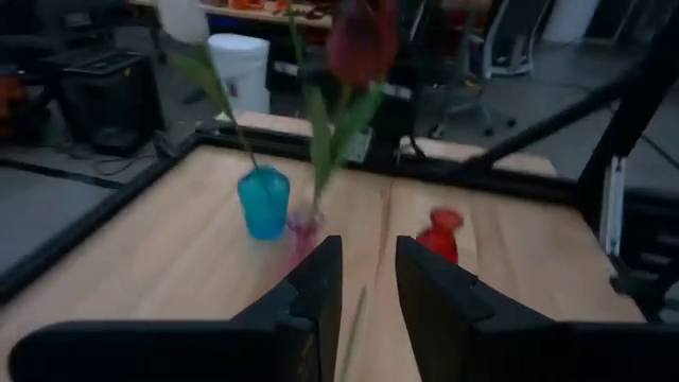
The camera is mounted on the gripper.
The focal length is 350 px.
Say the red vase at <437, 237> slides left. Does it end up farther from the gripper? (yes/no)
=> no
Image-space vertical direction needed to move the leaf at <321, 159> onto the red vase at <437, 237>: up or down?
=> down
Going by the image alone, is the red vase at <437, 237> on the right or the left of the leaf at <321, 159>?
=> right
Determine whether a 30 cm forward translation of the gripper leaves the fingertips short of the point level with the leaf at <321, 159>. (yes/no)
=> no
